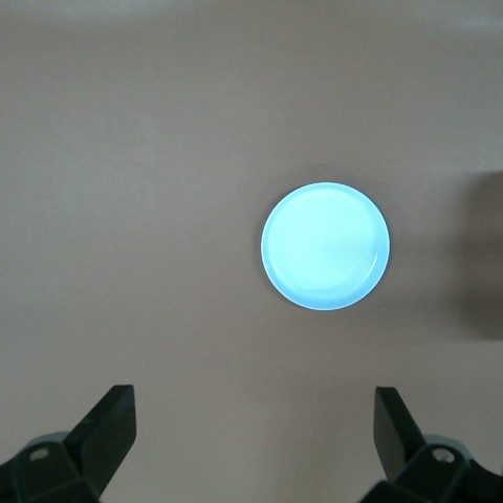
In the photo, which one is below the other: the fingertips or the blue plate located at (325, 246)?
the fingertips

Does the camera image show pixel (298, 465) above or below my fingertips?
below

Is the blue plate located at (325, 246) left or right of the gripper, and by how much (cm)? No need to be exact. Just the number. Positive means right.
8

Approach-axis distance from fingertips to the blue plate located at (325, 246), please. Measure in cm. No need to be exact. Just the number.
44

